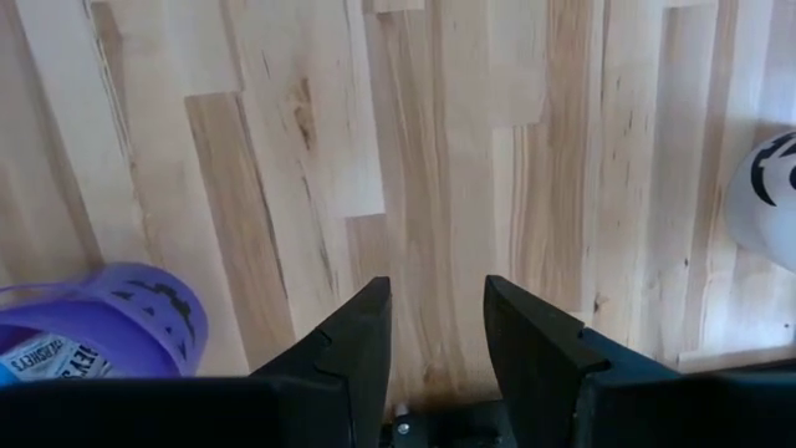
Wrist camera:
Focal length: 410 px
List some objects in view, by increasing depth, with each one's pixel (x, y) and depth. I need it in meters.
1. purple bucket: [141, 319], 0.244 m
2. Hershey's candy wrapper: [31, 360], 0.266 m
3. Hershey's candy wrapper: [76, 360], 0.270 m
4. white container: [760, 203], 0.312 m

